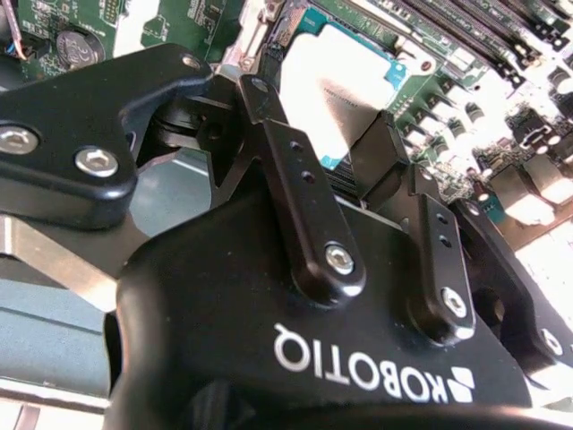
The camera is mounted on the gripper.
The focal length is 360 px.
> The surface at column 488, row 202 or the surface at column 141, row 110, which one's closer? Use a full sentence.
Of the surface at column 141, row 110 and the surface at column 488, row 202, the camera is closer to the surface at column 141, row 110.
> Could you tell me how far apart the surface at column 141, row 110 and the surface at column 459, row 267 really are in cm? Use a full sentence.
The vector from the surface at column 141, row 110 to the surface at column 459, row 267 has a length of 7.8 cm.
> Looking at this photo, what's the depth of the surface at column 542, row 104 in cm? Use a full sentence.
As far as I can tell, the surface at column 542, row 104 is 19.0 cm from the camera.
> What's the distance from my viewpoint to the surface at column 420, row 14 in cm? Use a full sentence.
The range from the camera to the surface at column 420, row 14 is 16.2 cm.
